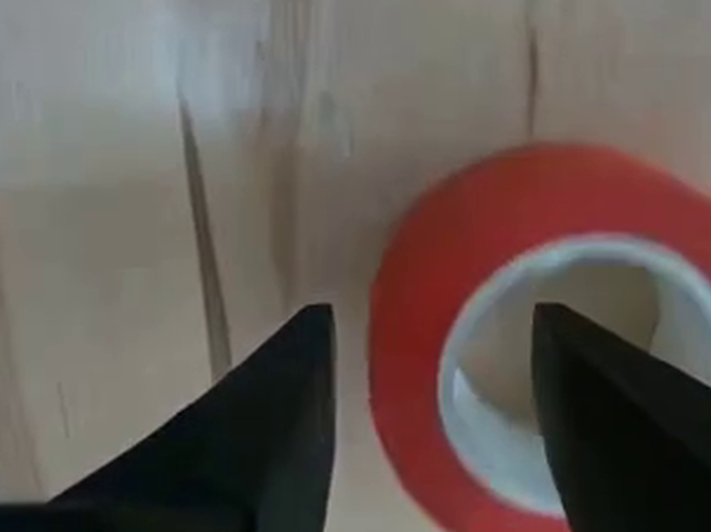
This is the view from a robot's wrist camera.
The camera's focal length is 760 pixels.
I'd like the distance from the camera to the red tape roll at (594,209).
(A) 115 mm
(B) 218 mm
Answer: A
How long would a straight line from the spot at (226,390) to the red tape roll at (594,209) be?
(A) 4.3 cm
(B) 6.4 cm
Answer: B
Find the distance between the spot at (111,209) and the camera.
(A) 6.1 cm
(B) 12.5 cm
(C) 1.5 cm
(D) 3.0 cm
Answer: B
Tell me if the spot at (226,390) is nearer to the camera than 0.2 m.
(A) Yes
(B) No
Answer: A
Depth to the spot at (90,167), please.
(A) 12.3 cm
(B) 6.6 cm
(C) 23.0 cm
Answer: A
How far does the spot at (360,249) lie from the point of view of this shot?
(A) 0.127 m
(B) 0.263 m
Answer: A
